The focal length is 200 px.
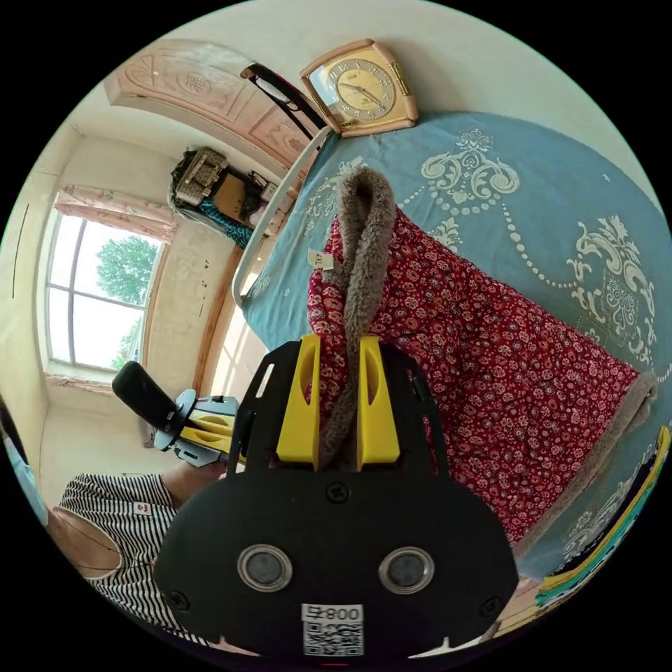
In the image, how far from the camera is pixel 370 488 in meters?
0.045

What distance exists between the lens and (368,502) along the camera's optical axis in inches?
1.66

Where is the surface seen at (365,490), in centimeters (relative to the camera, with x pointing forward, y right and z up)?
(4.5, 0.7, -4.1)

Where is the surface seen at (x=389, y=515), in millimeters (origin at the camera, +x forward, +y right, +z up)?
(39, 13, -45)

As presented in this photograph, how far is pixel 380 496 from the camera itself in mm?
43

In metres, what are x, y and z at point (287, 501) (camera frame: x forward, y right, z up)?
(0.042, -0.014, -0.043)

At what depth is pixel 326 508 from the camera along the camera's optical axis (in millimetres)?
41

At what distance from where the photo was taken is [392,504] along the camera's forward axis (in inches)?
1.63

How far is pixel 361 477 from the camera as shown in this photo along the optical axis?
0.159 ft

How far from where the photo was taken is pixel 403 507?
41 millimetres

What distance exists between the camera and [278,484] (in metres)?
0.046

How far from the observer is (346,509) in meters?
0.041
